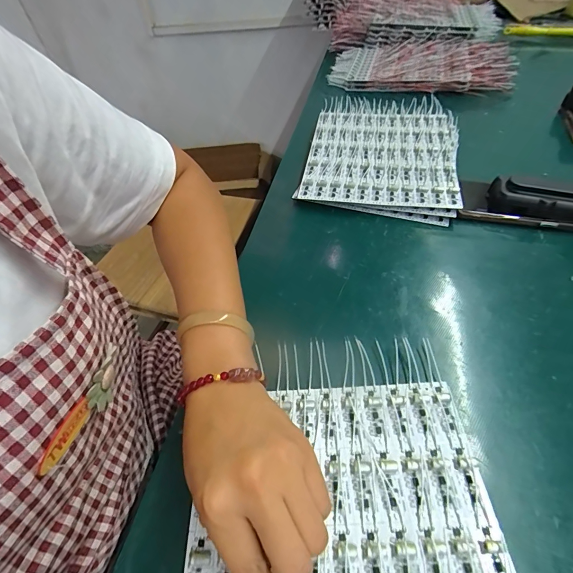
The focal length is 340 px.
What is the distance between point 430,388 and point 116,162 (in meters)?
0.303

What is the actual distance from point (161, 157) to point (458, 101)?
583mm

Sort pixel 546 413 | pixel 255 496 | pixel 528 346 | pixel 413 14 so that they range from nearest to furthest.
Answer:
pixel 255 496, pixel 546 413, pixel 528 346, pixel 413 14

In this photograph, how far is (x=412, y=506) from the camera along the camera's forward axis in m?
0.229

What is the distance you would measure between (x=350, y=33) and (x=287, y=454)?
93.8 cm

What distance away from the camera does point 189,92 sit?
1.483 metres

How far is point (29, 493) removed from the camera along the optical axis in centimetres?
17.5

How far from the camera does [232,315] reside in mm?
267

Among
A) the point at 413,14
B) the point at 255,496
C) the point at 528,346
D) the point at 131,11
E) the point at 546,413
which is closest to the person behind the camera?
the point at 255,496

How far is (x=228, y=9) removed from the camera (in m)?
1.182

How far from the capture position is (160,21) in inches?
50.41

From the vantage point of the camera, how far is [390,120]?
21.27 inches

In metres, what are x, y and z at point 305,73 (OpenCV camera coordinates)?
(0.065, -0.740, 1.196)

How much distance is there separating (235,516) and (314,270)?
0.841 feet

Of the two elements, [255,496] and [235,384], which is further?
[235,384]

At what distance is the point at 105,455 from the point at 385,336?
24.6 centimetres

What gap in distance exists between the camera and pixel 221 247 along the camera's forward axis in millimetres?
314

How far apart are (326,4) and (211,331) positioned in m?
1.102

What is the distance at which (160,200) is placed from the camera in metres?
0.311

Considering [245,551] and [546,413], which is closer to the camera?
[245,551]

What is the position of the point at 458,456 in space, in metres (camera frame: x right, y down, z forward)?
(0.122, 0.121, 0.244)

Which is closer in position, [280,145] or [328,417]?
[328,417]

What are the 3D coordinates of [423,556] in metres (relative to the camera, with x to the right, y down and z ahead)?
(0.084, 0.165, 0.211)
